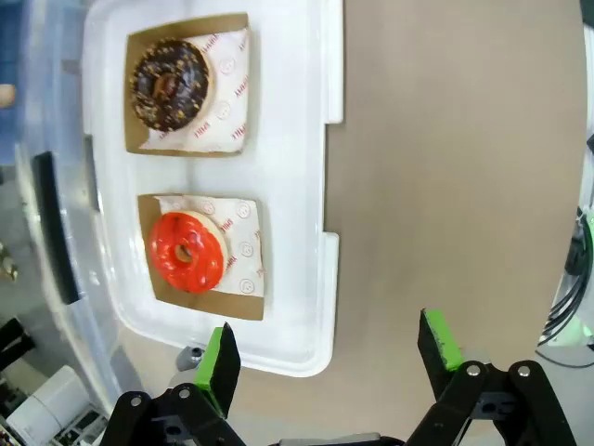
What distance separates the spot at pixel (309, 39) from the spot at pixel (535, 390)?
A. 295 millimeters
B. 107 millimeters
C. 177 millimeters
A
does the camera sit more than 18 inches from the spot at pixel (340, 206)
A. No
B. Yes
A
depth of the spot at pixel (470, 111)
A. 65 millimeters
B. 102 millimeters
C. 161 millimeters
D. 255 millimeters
D
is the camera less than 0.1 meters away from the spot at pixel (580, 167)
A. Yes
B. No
B
